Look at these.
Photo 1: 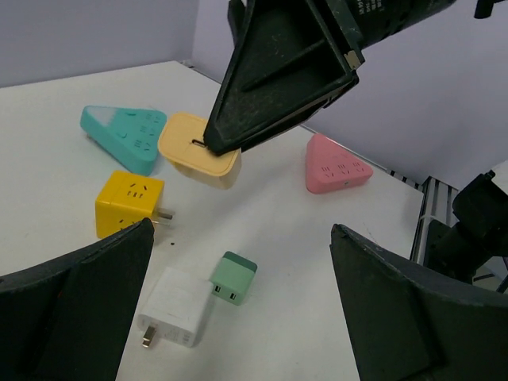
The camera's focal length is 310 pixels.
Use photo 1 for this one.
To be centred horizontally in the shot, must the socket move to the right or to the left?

left

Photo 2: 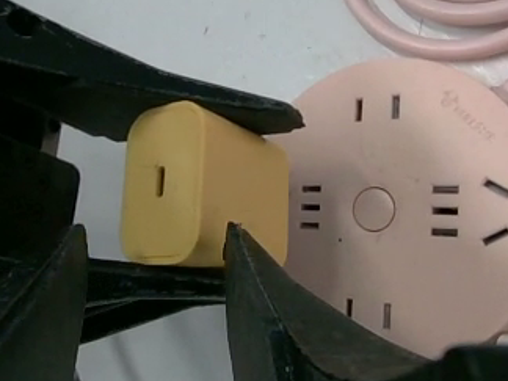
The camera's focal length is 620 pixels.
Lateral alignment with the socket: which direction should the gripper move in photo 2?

right

